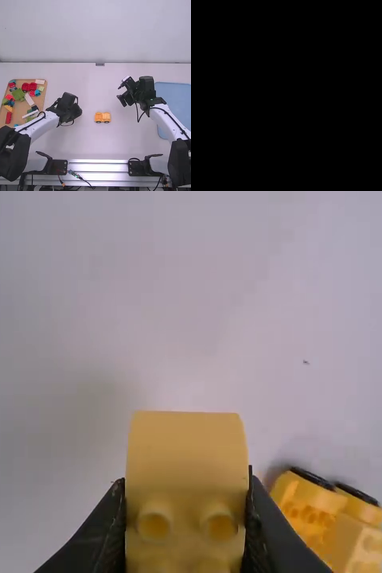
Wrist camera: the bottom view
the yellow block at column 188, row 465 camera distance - 8.1 centimeters
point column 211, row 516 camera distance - 7.6 centimeters
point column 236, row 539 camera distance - 8.0 centimeters
